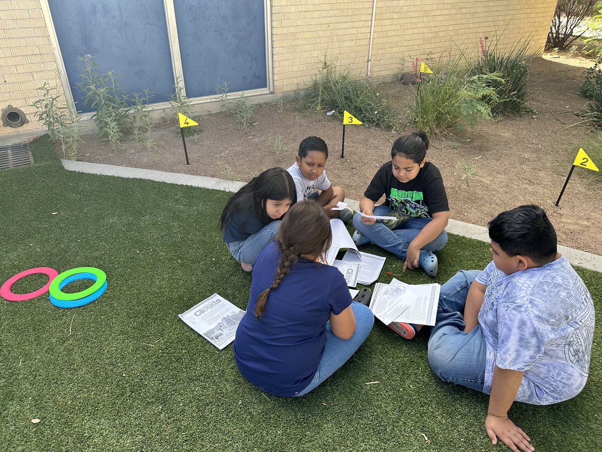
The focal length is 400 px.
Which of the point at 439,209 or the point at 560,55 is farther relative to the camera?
the point at 560,55

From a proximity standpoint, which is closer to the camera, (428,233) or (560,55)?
(428,233)

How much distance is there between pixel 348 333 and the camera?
2.09 m

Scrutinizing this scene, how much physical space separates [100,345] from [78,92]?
4652mm

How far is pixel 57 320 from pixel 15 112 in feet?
13.4

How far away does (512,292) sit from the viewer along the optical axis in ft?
5.78

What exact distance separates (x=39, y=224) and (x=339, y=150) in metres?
3.54

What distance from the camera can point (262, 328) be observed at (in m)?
1.94

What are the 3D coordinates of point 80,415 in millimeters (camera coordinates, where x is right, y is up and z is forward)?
(-1125, -964, 2047)

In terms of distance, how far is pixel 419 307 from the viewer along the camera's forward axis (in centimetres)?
254

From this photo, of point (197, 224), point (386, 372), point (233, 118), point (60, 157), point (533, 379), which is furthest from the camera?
point (233, 118)

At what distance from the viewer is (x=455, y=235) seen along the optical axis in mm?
3496

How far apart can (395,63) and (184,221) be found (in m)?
6.46

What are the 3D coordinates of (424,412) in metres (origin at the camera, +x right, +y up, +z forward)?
(0.64, -0.97, 2.08)

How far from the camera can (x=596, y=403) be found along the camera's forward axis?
211 centimetres

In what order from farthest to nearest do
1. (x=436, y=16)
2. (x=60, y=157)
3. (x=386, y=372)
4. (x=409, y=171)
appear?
(x=436, y=16)
(x=60, y=157)
(x=409, y=171)
(x=386, y=372)

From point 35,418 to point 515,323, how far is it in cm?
234

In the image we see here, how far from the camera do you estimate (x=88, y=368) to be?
2.31 m

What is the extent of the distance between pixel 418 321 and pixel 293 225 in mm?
1133

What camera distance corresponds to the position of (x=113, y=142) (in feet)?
17.3

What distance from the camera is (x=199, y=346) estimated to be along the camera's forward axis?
246 centimetres

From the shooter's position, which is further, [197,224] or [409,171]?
[197,224]

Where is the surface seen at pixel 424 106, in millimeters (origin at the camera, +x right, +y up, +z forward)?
(1709, 1660, 5566)
